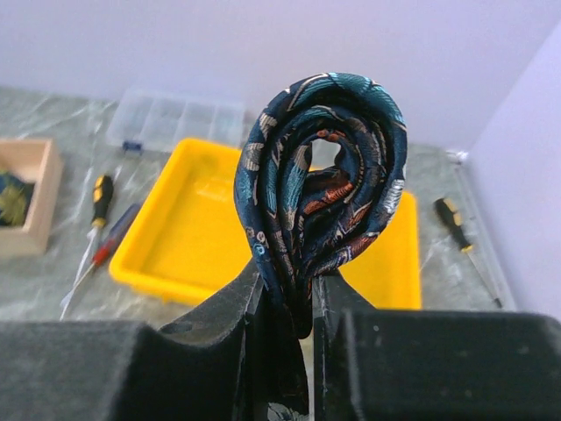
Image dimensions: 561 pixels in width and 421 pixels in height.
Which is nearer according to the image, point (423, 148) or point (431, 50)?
point (431, 50)

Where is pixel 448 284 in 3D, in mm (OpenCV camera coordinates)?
(257, 113, 561)

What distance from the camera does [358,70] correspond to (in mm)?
647

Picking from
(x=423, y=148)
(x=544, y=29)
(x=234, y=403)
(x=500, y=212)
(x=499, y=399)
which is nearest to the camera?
(x=499, y=399)

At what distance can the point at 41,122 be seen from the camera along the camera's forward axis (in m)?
0.65

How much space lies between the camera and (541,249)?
55.2 cm

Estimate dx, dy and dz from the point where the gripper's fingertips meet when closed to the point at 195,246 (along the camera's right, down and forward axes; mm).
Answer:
(-123, 33, 394)

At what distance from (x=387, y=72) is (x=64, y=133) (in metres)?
0.55

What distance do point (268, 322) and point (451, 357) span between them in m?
0.08

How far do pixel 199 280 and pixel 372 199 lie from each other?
43.5 cm

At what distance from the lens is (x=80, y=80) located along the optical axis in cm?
68.5

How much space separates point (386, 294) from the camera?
0.53 metres

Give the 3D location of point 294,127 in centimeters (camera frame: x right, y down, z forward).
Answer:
(0.4, -2.3, 10.4)

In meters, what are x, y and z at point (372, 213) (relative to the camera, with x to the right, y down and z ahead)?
(0.027, 0.001, 0.109)

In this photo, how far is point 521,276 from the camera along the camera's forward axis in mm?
589

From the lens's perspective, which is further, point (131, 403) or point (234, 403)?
point (234, 403)

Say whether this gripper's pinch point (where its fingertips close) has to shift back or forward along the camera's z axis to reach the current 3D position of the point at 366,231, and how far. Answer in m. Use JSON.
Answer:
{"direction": "back", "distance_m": 0.040}

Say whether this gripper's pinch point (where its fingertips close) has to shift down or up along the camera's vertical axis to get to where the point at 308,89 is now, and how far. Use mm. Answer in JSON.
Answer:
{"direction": "up", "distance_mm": 50}

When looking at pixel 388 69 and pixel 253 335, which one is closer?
pixel 253 335

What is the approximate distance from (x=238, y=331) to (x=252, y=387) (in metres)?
0.02

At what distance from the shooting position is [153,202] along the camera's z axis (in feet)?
1.67

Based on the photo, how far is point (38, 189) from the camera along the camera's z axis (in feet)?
1.65

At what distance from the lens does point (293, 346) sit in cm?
11.1

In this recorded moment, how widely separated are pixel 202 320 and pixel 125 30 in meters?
0.66

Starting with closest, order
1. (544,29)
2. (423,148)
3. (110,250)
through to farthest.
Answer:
(110,250), (544,29), (423,148)

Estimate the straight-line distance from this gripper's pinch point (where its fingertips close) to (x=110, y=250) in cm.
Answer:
43.0

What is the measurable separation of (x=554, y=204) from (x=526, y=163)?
0.320 ft
